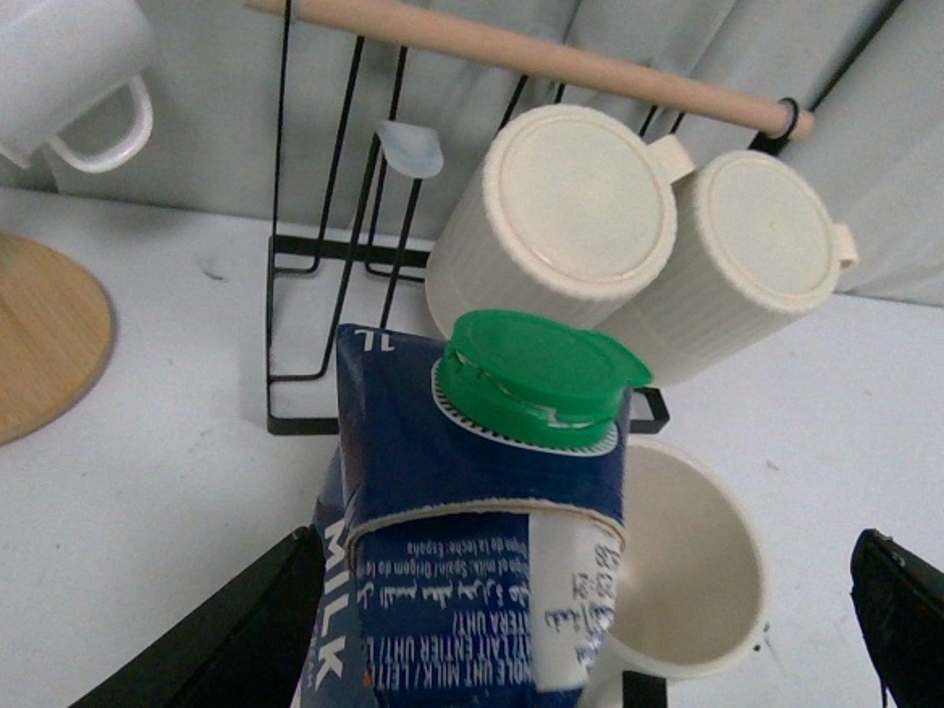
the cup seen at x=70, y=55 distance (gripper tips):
231 mm.
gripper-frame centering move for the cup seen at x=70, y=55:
Left 155 mm / up 61 mm.
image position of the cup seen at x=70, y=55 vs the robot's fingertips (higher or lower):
Higher.
